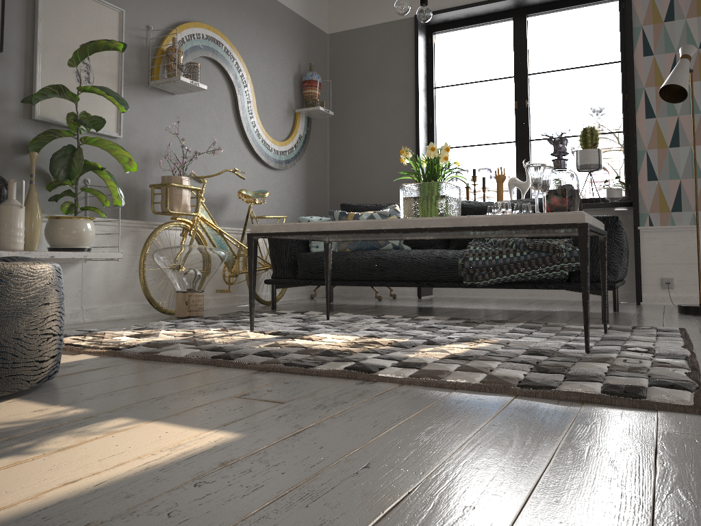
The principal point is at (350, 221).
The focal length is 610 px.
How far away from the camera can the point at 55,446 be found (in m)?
1.11

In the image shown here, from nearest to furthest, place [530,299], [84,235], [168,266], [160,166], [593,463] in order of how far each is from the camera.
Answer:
[593,463] < [84,235] < [168,266] < [160,166] < [530,299]

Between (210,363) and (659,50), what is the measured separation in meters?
4.33

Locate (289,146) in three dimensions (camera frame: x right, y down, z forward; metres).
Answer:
(-0.53, -0.66, 5.34)

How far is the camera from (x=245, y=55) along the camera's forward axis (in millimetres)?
4874

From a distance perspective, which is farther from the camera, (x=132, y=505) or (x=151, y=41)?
(x=151, y=41)

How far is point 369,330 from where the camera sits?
9.17 ft

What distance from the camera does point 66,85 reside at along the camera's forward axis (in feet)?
11.1

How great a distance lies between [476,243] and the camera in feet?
12.1

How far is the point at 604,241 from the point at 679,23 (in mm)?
2873

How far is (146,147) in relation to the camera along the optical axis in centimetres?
391

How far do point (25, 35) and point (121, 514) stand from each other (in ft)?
10.1

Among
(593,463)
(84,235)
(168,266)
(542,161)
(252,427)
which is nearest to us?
(593,463)

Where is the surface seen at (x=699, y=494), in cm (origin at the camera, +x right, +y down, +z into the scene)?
(50, 39, 87)

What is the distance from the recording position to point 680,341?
2.37m

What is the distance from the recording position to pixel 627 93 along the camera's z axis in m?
4.96

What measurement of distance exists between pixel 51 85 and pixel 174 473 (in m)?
2.64

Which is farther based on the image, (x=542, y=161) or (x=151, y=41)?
(x=542, y=161)

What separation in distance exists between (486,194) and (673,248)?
1284 inches

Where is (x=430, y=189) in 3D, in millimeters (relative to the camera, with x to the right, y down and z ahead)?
(352, -141, 2651)

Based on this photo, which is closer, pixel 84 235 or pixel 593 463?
pixel 593 463

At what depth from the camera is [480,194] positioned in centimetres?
3678

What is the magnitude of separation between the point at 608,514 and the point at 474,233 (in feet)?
6.34
